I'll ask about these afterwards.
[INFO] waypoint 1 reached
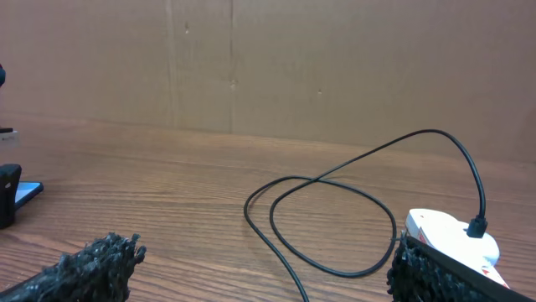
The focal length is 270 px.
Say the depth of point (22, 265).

29.7 cm

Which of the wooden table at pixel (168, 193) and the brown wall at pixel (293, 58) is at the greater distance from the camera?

the brown wall

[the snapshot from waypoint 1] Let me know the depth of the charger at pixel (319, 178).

47.2 cm

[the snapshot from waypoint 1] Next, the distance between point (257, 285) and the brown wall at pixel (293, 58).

43.1 cm

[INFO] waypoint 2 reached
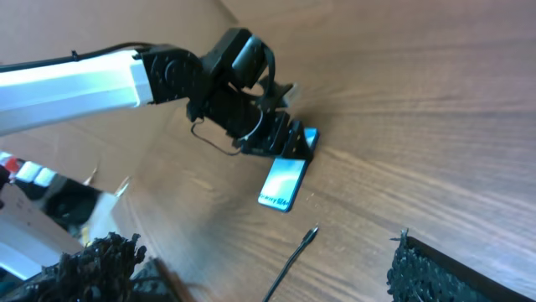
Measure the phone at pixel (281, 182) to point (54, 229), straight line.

32.8 cm

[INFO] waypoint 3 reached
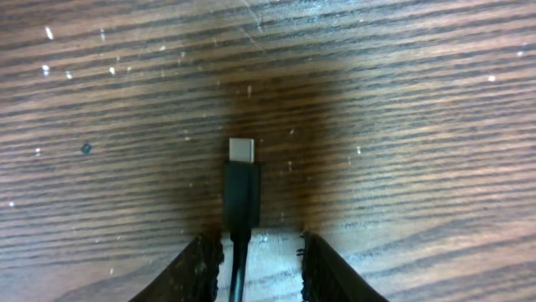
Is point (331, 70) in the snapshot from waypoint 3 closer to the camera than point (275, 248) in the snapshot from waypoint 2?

yep

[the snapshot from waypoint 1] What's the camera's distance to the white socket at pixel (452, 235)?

28.2 cm

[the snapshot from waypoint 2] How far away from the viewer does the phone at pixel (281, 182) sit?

47.6 cm

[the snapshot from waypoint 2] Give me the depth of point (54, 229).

34.2 cm

